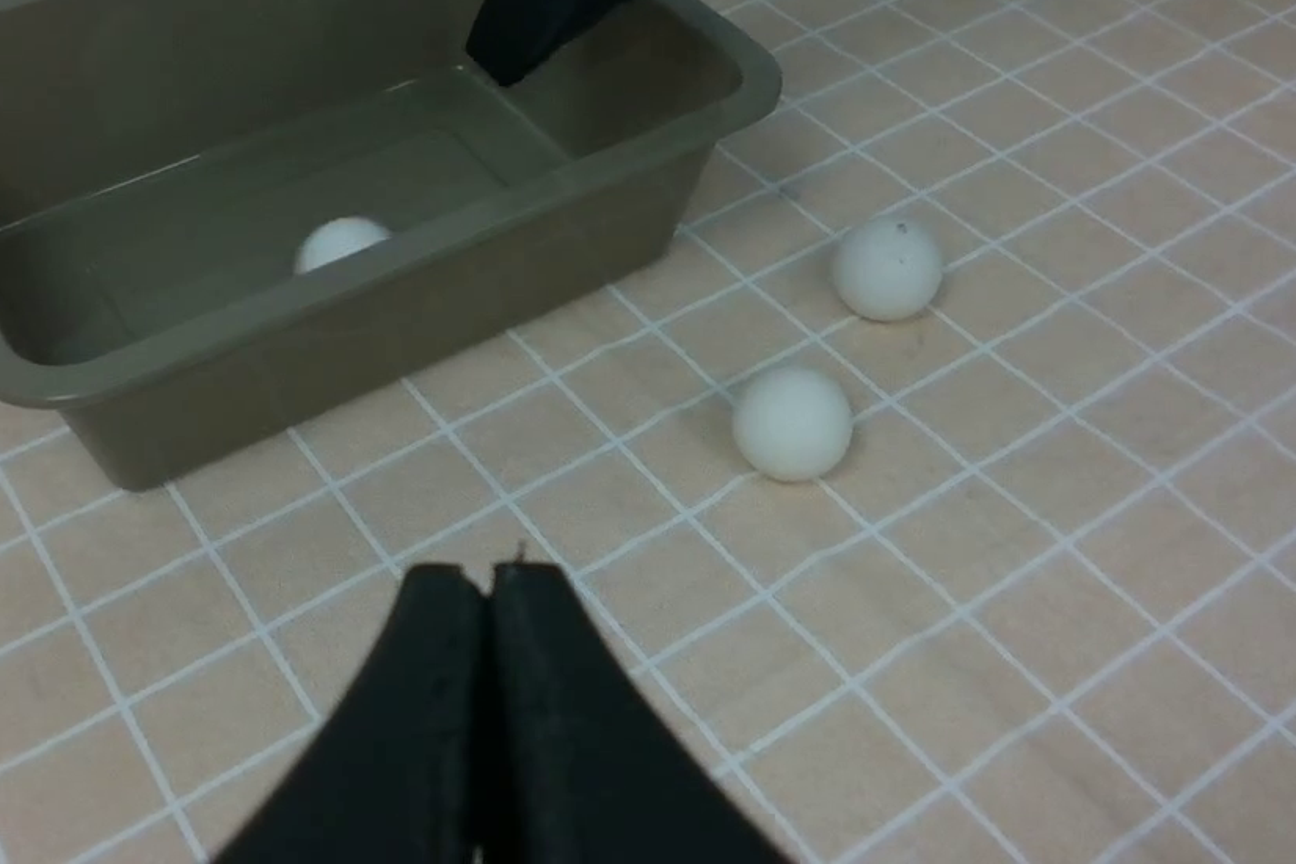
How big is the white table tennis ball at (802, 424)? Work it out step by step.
Physical size ≈ 4.0 cm
Endpoints: (733, 424), (851, 424)
Size in pixels = 851 - 733 = 118 px
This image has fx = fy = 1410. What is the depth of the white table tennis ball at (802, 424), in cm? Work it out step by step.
Distance from the camera = focal length * physical size / size in pixels = 1410 * 4.0 / 118 = 47.8 cm
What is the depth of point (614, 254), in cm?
55.4
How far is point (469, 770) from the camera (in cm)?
8.6
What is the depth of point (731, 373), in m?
0.549
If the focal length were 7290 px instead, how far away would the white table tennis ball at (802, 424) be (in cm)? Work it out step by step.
Distance from the camera = focal length * physical size / size in pixels = 7290 * 4.0 / 118 = 247.1 cm
